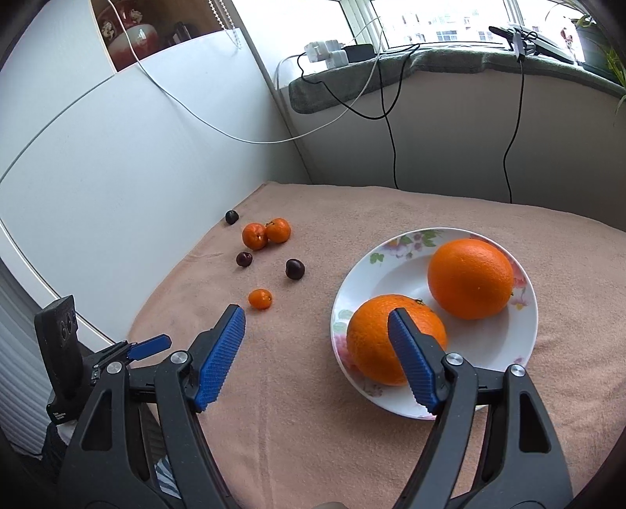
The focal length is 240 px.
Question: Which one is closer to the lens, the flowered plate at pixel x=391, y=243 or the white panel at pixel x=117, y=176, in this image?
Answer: flowered plate

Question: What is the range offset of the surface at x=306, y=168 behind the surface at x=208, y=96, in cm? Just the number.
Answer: 25.6

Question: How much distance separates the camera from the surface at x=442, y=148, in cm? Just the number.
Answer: 36.6

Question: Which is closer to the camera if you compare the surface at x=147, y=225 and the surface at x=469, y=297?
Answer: surface at x=469, y=297

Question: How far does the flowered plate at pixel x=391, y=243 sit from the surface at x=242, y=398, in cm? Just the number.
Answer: 21.7

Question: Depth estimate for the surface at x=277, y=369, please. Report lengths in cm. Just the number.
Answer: 21.1

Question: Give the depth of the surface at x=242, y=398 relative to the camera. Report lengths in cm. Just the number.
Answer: 19.6

